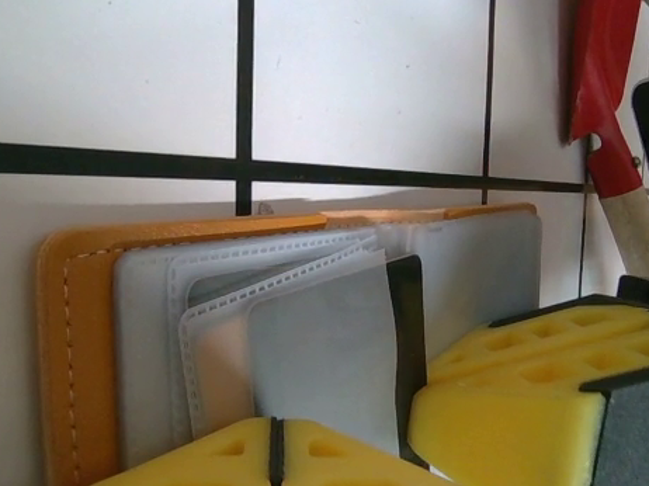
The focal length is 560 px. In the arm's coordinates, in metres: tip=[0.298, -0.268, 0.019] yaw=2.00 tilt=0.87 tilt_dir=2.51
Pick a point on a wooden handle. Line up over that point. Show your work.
Wooden handle: at (637, 236)
Spot straight below the gripper: (224, 425)
Offset right in the image ≈ 0.207 m
Offset up in the image ≈ 0.027 m
Image right, in the arm's axes = (cos(yaw), sin(yaw)) = (cos(2.00), sin(2.00)) = (-0.416, 0.909)
Image up, in the arm's axes = (-sin(yaw), cos(yaw)) = (-0.909, -0.416)
Move = offset right × image right + offset up × image up = 0.207 × (-0.416, 0.909) + 0.027 × (-0.909, -0.416) = (-0.111, 0.177) m
Target = tip + move = (0.298, -0.268) + (-0.111, 0.177) = (0.187, -0.091) m
Distance to move = √((-0.111)² + 0.177²) = 0.209 m
Lined up to begin with (within 0.02 m)? 0.209 ≥ 0.02, so no
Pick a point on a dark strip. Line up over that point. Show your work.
Dark strip: at (409, 340)
Spot straight below the gripper: (224, 425)
Offset right in the image ≈ 0.045 m
Offset up in the image ≈ 0.010 m
Image right, in the arm's axes = (cos(yaw), sin(yaw)) = (cos(2.00), sin(2.00)) = (-0.416, 0.909)
Image up, in the arm's axes = (-sin(yaw), cos(yaw)) = (-0.909, -0.416)
Move = offset right × image right + offset up × image up = 0.045 × (-0.416, 0.909) + 0.010 × (-0.909, -0.416) = (-0.028, 0.037) m
Target = tip + move = (0.298, -0.268) + (-0.028, 0.037) = (0.270, -0.231) m
Distance to move = √((-0.028)² + 0.037²) = 0.046 m
Lined up to begin with (within 0.02 m)? 0.046 ≥ 0.02, so no
